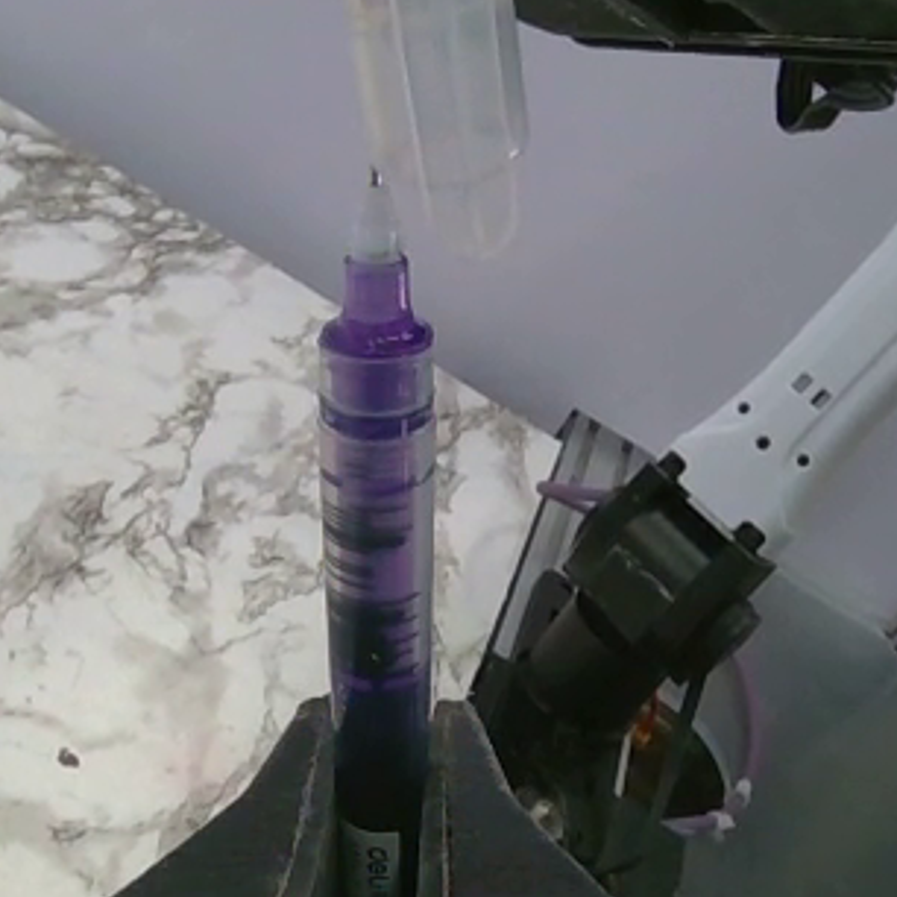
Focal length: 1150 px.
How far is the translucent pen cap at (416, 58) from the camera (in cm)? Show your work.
True span ≈ 1.0 cm
Edge pixels: (360, 67), (513, 45)
Span in pixels = √((513 - 360)² + (67 - 45)²) = 155 px
Depth = focal length × true span / span in pixels = 1150 × 1.0 / 155 = 7.4 cm
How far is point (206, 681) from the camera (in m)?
0.51
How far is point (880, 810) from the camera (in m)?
0.69
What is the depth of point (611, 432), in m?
0.85
